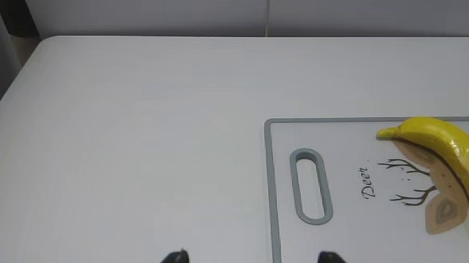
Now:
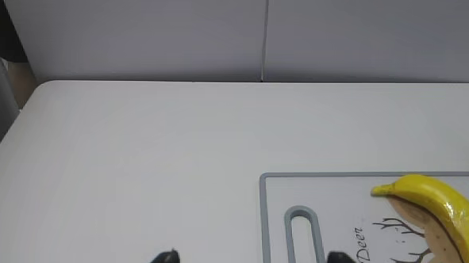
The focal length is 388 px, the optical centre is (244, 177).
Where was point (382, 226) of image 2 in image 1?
[387, 166]
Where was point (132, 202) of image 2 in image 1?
[137, 145]
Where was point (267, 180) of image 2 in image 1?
[272, 125]
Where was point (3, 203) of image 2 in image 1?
[10, 146]
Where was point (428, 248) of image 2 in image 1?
[434, 185]
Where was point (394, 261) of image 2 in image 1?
[399, 196]
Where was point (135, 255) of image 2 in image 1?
[142, 192]
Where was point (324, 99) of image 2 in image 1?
[330, 52]
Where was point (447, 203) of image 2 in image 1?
[452, 142]
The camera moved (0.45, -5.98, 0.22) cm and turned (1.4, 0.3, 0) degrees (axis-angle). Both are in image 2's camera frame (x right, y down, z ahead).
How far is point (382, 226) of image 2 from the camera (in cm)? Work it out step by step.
In image 1: (387, 166)
Lens distortion: small
Corrected for the turn = (387, 166) rotated by (-1.4, -0.3, 0) degrees = (385, 175)
Shift in y = 175 − 226 = -51 px
Pixels from centre = 175 − 177 = -2 px
Depth = (focal length × move down − pixels from centre × move ahead) / shift = (388 × (-5.98) − (-2) × 0.22) / (-51) = (-2320.24 − (-0.44)) / (-51) = -2319.8 / (-51) = 45.5 cm
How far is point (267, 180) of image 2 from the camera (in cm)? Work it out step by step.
In image 1: (272, 125)
Lens distortion: small
Corrected for the turn = (272, 125) rotated by (-1.4, -0.3, 0) degrees = (270, 135)
Shift in y = 135 − 180 = -45 px
Pixels from centre = 135 − 177 = -42 px
Depth = (focal length × move down − pixels from centre × move ahead) / shift = (388 × (-5.98) − (-42) × 0.22) / (-45) = (-2320.24 − (-9.24)) / (-45) = -2311 / (-45) = 51.4 cm
